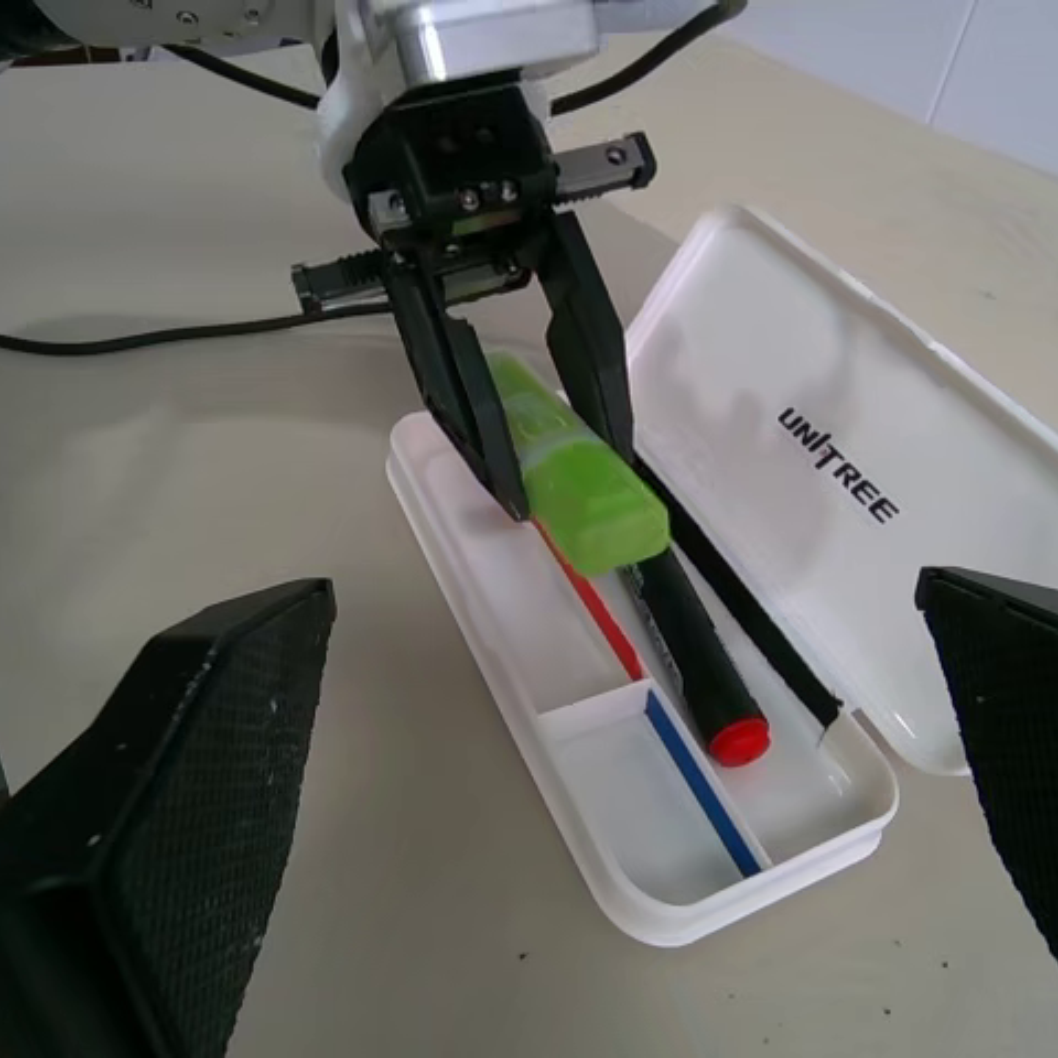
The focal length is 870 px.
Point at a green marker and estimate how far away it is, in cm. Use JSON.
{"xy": [578, 474], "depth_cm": 21.3}
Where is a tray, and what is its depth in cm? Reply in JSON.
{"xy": [739, 871], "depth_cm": 20.7}
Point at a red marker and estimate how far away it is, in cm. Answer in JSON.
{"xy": [699, 668], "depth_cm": 23.3}
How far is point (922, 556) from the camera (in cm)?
22.7
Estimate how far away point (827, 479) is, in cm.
25.0
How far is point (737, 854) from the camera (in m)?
0.207
